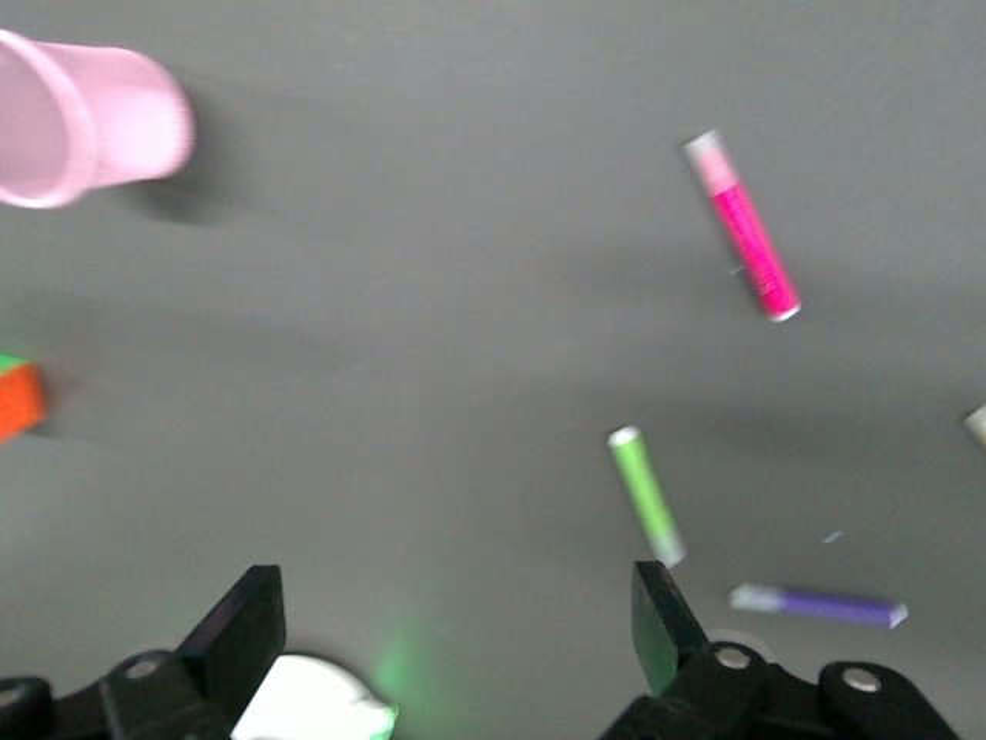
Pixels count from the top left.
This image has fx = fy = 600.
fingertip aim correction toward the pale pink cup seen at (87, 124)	left 209 millimetres, up 183 millimetres
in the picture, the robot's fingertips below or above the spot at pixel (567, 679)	above
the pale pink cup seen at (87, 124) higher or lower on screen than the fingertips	higher
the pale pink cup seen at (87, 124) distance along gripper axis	168 millimetres
